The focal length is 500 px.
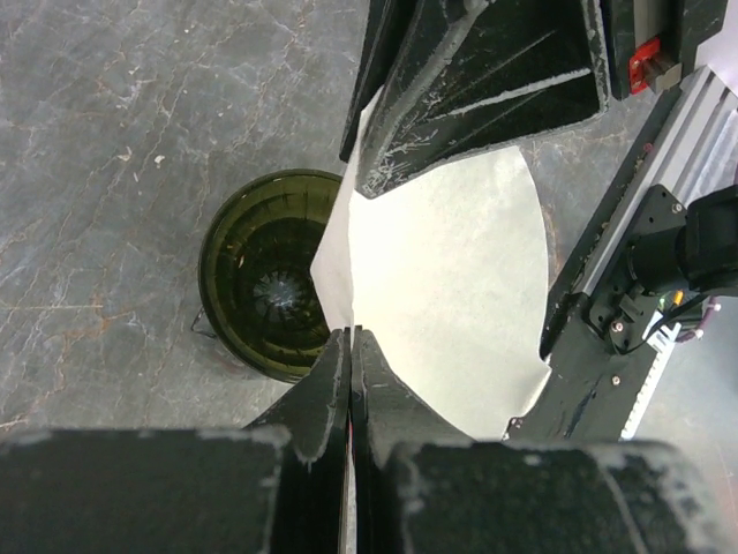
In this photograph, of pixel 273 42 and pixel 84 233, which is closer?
pixel 84 233

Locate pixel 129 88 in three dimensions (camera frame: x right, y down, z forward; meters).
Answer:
(-0.192, -0.151, 0.392)

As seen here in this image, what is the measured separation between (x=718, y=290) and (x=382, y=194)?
16.04 inches

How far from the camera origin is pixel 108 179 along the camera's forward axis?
376mm

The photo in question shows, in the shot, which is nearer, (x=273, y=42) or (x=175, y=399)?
(x=175, y=399)

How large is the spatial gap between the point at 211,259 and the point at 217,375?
6.93 inches

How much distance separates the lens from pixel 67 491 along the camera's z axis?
0.030 metres

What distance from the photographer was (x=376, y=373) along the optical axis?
10.6 centimetres

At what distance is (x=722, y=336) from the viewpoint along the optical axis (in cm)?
57.8

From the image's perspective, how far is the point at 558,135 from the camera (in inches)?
21.43

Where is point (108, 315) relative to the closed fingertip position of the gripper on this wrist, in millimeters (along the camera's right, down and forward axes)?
(-187, 10, 212)

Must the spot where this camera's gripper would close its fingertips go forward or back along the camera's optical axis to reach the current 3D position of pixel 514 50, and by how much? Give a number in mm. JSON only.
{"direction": "back", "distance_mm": 19}

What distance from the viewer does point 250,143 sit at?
0.420 meters

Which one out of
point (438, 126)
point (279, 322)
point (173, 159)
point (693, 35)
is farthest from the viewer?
point (173, 159)

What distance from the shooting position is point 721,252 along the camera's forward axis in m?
0.423

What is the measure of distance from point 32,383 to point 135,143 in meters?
0.192

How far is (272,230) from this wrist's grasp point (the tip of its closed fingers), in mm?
147

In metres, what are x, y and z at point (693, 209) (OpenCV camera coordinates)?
(0.294, -0.061, 0.454)

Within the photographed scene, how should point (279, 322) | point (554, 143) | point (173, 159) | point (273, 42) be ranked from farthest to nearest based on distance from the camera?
point (554, 143)
point (273, 42)
point (173, 159)
point (279, 322)

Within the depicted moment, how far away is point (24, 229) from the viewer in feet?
1.149

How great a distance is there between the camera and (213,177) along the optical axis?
0.405 meters

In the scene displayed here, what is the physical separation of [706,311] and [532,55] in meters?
0.564

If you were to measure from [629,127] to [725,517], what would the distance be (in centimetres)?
44.2

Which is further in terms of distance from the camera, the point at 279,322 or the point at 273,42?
the point at 273,42

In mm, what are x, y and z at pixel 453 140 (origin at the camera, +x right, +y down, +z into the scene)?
(26, -42, 155)

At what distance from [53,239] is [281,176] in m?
0.219

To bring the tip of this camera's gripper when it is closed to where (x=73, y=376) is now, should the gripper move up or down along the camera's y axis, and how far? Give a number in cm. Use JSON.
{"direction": "down", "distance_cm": 5.2}
